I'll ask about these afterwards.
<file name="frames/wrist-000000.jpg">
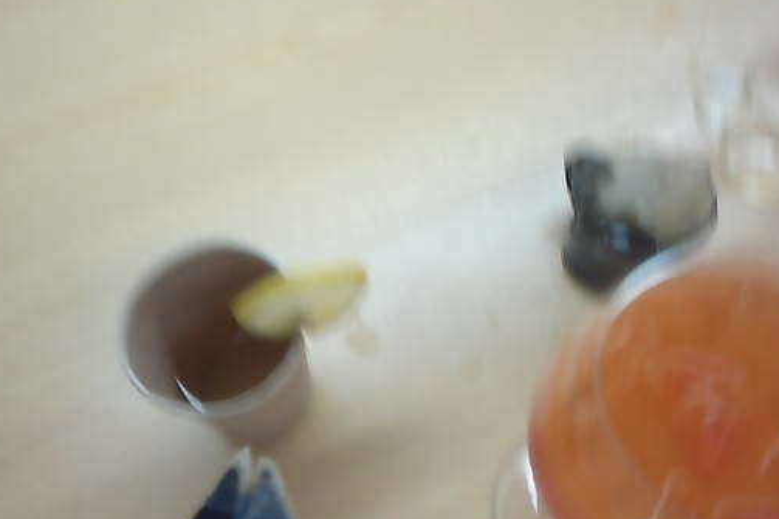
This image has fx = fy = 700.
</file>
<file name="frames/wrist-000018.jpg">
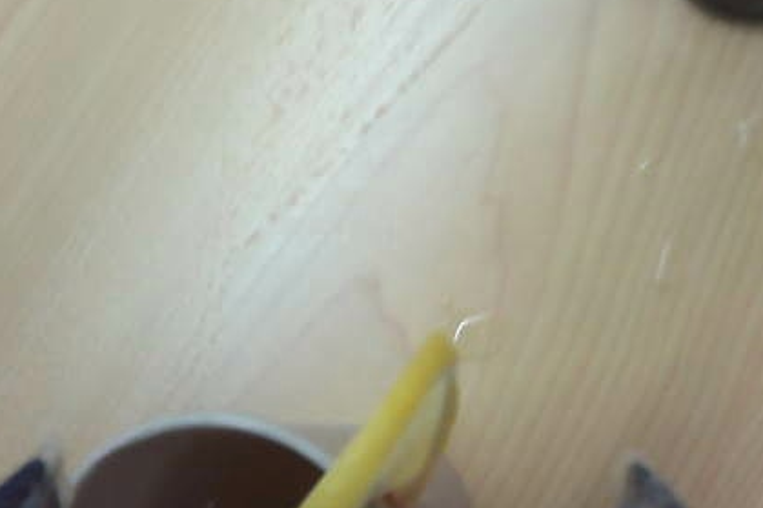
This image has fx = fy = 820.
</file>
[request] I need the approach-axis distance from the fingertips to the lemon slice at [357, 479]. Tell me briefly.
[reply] 15 millimetres forward.
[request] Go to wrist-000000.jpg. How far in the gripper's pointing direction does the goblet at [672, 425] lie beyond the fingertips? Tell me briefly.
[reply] 43 millimetres forward.
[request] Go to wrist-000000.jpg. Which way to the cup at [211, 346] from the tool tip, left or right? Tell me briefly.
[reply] Left for the cup at [211, 346].
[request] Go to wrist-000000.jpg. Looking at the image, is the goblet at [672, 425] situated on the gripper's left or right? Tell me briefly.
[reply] Confirmed: right.
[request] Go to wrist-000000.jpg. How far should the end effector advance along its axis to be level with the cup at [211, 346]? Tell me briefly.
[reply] Estimated 208 millimetres.
